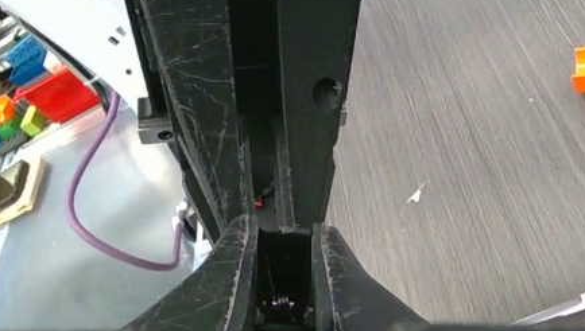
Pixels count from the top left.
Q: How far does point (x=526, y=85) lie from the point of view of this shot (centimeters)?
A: 50.3 cm
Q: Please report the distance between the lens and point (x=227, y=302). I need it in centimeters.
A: 8.9 cm
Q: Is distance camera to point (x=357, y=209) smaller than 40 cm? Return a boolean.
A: false
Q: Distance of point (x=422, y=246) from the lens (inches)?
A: 18.2 in
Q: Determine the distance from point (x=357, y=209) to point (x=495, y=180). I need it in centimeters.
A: 12.2 cm
